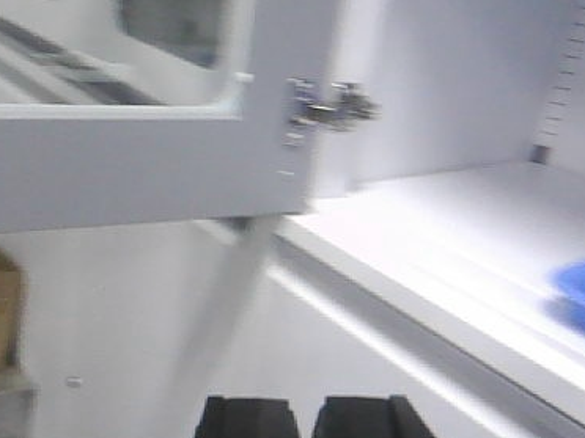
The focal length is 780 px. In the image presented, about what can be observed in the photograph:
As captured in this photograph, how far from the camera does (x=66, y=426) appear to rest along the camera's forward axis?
1.272 meters

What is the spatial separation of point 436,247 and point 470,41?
0.950ft

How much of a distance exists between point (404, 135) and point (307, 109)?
7.65 inches

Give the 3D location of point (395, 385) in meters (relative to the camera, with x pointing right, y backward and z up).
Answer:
(0.088, -0.662, -0.143)

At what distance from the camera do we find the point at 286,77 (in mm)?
693

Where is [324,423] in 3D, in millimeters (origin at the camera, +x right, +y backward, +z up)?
(5, -114, -30)

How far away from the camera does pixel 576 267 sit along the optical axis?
618 mm

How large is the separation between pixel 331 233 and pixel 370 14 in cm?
20.5

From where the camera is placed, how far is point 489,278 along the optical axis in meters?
0.657

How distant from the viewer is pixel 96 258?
43.90 inches

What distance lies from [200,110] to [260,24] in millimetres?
89

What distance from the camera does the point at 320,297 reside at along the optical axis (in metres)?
0.740

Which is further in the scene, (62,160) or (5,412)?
(5,412)

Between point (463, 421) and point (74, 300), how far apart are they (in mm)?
751

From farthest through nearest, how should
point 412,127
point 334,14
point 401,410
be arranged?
point 412,127
point 334,14
point 401,410

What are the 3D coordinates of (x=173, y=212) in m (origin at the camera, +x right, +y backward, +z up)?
(-0.105, -0.688, 0.005)

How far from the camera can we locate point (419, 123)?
87.8 centimetres

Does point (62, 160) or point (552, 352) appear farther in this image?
point (62, 160)

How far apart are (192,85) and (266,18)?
0.087 meters

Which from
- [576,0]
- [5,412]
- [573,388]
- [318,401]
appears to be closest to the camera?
[573,388]

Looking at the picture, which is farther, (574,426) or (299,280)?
(299,280)

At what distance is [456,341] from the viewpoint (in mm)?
607

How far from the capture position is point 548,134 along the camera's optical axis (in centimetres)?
102.1
